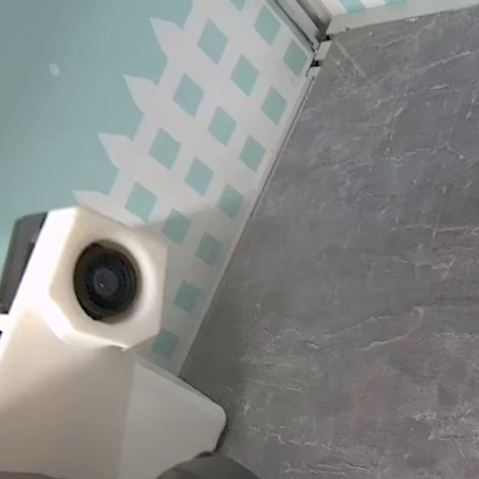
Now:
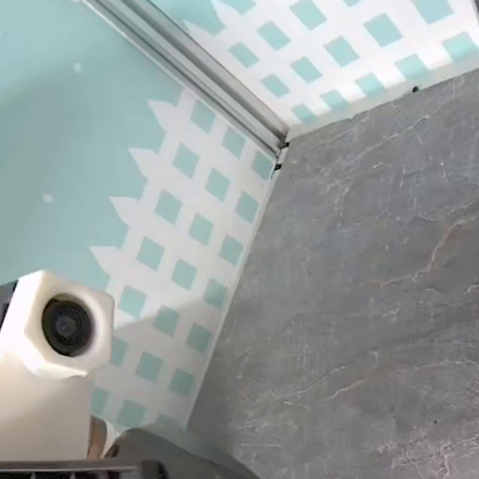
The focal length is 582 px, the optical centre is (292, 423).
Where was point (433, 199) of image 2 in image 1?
out of view
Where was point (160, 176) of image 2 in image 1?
[183, 57]
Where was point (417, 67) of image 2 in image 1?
out of view
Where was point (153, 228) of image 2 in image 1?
[170, 118]
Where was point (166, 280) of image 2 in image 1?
[179, 181]
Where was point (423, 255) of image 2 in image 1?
out of view
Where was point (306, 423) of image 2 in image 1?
[333, 373]
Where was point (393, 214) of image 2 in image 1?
[456, 150]
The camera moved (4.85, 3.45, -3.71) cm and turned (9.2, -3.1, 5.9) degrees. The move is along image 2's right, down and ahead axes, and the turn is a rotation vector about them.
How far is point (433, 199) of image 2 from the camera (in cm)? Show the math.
Match in image 1: out of view, so can't triangulate
Depth by eye ≈ 49.6 cm
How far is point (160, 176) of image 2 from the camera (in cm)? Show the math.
Match in image 1: (183, 57)
Lens distortion: small, but non-square pixels can throw off triangulation
Depth by eye ≈ 71.5 cm
